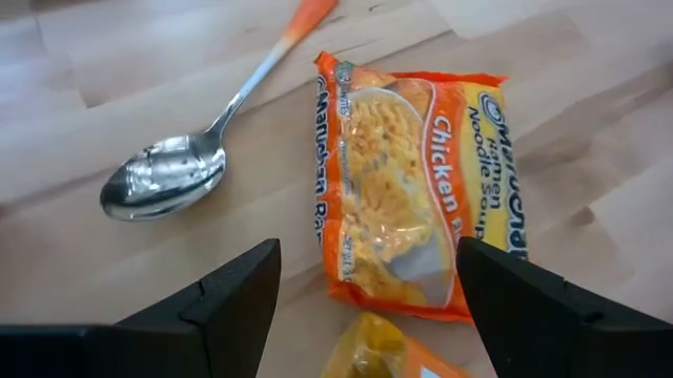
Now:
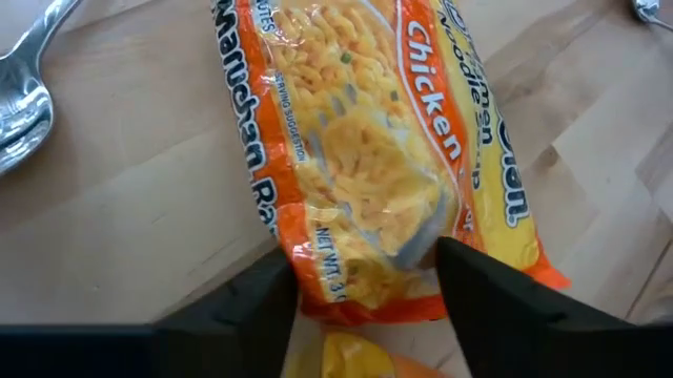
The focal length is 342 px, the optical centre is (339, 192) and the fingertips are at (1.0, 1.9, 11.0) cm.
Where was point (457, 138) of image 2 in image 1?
[456, 198]
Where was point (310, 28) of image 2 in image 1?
[368, 116]
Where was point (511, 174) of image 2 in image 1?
[515, 236]
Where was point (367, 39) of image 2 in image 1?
[402, 125]
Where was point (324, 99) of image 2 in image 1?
[367, 159]
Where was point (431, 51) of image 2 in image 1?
[450, 137]
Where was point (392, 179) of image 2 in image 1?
[400, 216]
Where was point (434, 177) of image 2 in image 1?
[429, 220]
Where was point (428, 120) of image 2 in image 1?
[434, 182]
